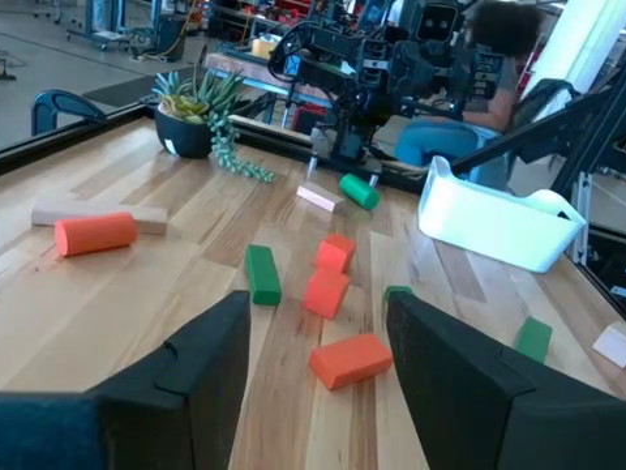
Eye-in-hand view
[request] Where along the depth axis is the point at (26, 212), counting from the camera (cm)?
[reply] 38.6 cm
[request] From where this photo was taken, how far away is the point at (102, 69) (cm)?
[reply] 466.6 cm
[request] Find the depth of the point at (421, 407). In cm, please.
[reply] 9.0 cm
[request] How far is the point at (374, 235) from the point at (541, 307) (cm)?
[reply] 20.9 cm
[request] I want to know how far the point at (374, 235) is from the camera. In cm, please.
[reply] 55.6 cm
